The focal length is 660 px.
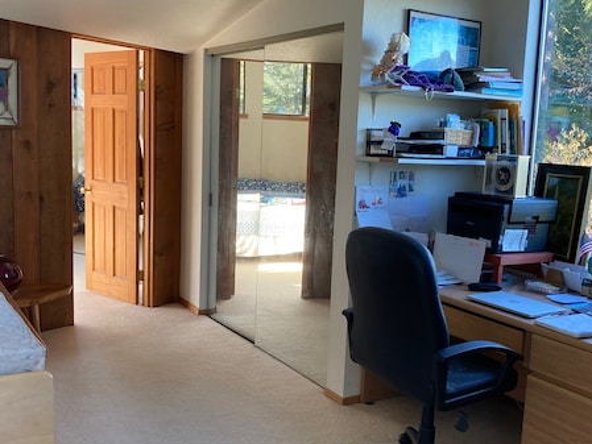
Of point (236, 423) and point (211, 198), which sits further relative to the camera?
point (211, 198)

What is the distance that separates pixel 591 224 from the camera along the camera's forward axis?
3.24m

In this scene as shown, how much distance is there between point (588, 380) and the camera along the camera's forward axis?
2.31 m

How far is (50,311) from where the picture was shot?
14.7 feet

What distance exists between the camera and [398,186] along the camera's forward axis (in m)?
3.50

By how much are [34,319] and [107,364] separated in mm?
561

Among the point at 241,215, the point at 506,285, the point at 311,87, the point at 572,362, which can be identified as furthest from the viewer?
the point at 241,215

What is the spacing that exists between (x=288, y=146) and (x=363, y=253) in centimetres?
179

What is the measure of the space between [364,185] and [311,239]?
718 millimetres

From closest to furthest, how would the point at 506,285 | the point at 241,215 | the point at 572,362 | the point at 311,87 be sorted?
1. the point at 572,362
2. the point at 506,285
3. the point at 311,87
4. the point at 241,215

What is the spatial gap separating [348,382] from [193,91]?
2516 millimetres

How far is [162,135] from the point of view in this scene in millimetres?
4958

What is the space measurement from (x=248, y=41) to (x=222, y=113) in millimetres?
676

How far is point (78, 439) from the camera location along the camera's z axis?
2.98 meters

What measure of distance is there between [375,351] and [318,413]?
0.87 metres

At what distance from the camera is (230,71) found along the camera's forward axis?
467 cm

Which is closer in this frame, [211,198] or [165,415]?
[165,415]

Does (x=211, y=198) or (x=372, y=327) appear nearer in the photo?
(x=372, y=327)

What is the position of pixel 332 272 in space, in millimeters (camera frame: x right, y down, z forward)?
(201, 272, 3570)

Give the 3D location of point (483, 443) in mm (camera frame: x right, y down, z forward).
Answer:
(883, 1045, 3074)

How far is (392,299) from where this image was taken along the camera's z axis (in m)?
2.43

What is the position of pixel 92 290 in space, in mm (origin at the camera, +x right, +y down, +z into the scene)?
(-1684, 570, 5532)

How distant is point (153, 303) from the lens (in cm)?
510
